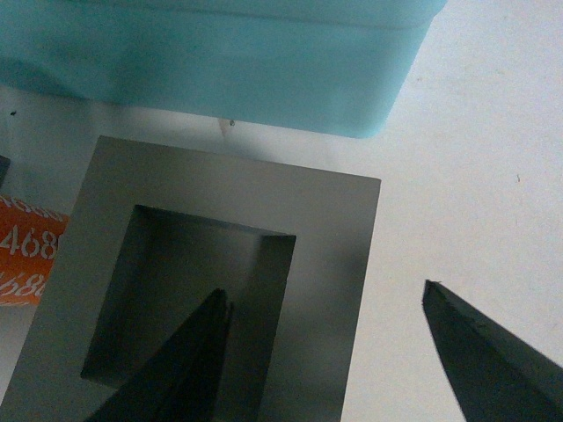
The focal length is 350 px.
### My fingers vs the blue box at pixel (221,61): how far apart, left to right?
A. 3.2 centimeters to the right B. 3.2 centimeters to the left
B

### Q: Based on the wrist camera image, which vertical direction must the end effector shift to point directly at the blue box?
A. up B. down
A

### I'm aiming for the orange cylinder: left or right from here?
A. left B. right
A

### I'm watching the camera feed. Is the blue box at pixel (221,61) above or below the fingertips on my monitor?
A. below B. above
B

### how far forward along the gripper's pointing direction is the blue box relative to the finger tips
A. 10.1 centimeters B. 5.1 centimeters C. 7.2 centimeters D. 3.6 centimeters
C

